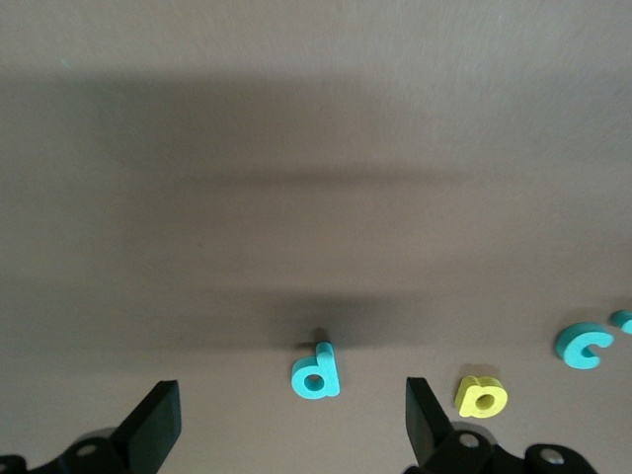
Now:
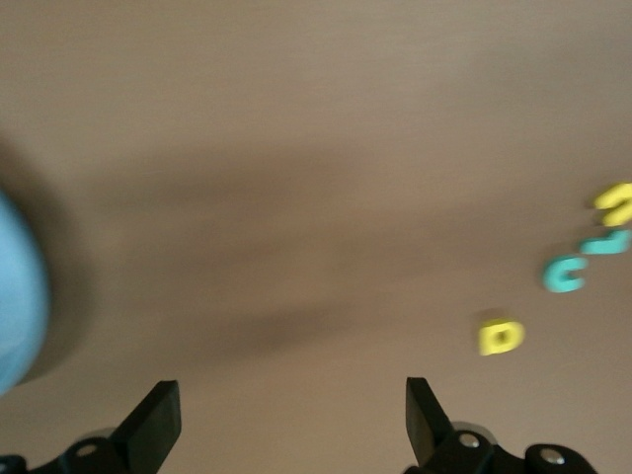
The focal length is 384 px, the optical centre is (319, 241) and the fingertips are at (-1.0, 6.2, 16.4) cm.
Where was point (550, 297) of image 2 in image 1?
[556, 369]
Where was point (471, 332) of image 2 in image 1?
[454, 385]
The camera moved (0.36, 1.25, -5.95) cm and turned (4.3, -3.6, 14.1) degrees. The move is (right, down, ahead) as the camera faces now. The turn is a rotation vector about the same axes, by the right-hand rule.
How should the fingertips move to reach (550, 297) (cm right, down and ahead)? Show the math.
In image 1: (556, 369)
Lens distortion: small
With the camera's turn undone = (556, 369) rotated by (-4.3, 3.6, -14.1) degrees = (627, 338)
Disparity in x = 627 - 550 = 77 px
Pixels from centre = 627 - 319 = 308 px
Depth = (focal length * move right - pixels from centre * move ahead) / disparity = (384 * 0.36 - 308 * (-5.95)) / 77 = (138.24 - (-1832.6)) / 77 = 1970.84 / 77 = 25.6 cm
Right of the camera: about 15.6 cm
Down from the camera: about 3.8 cm
From the fingertips = (right, down, depth) - fingertips = (15.6, 3.8, 25.6) - (-1.0, 6.2, 16.4) = (16.6, -2.4, 9.2) cm
If I closed now, would that point be between the fingertips? no
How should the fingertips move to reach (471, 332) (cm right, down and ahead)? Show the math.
In image 1: (454, 385)
Lens distortion: small
With the camera's turn undone = (454, 385) rotated by (-4.3, 3.6, -14.1) degrees = (523, 380)
Disparity in x = 523 - 471 = 52 px
Pixels from centre = 523 - 319 = 204 px
Depth = (focal length * move right - pixels from centre * move ahead) / disparity = (384 * 0.36 - 204 * (-5.95)) / 52 = (138.24 - (-1213.8)) / 52 = 1352.04 / 52 = 26.0 cm
Right of the camera = (x - centre x) * depth / focal length = (471 - 319) * 26.0 / 384 = 10.3 cm
Down from the camera = (y - centre y) * depth / focal length = (332 - 241) * 26.0 / 384 = 6.2 cm
From the fingertips = (right, down, depth) - fingertips = (10.3, 6.2, 26.0) - (-1.0, 6.2, 16.4) = (11.3, 0.0, 9.6) cm
If I closed now, would that point be between the fingertips? no
